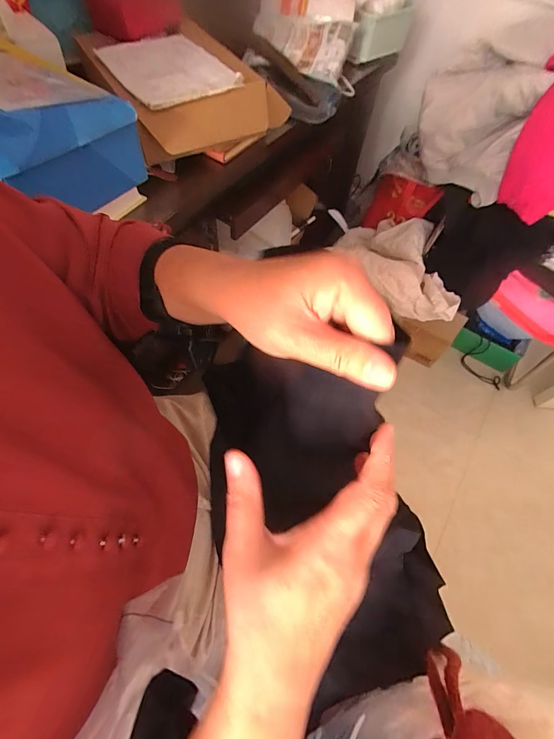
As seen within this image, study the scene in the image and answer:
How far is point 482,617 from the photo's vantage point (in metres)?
0.964

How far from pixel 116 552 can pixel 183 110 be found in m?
0.675

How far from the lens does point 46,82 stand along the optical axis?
47.3 centimetres

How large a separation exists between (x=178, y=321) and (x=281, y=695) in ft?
0.874

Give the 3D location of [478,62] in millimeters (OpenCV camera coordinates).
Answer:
(593, -903, 1011)

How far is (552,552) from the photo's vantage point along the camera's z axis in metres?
1.072

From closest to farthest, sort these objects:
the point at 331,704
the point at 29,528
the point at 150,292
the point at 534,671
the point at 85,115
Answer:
the point at 29,528, the point at 150,292, the point at 331,704, the point at 85,115, the point at 534,671

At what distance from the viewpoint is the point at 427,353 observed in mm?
1383

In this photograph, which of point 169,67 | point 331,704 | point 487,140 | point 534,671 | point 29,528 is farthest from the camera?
point 487,140

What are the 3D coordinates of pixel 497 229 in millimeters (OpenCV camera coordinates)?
(642, -408, 998)

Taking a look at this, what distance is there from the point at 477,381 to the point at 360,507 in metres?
1.476

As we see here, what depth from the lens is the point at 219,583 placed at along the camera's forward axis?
17.36 inches

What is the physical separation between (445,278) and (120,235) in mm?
1116

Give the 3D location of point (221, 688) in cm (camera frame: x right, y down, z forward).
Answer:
(-3.0, 17.3, 18.6)

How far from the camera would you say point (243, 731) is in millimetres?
175

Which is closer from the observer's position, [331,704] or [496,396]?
[331,704]

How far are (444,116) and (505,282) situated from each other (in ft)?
1.705

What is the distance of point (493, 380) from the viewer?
1419mm

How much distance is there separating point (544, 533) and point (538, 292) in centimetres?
77.0

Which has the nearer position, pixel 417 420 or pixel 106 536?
pixel 106 536

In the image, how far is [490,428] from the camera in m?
1.357

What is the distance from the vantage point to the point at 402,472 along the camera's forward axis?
4.267 ft

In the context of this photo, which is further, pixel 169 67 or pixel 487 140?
pixel 487 140
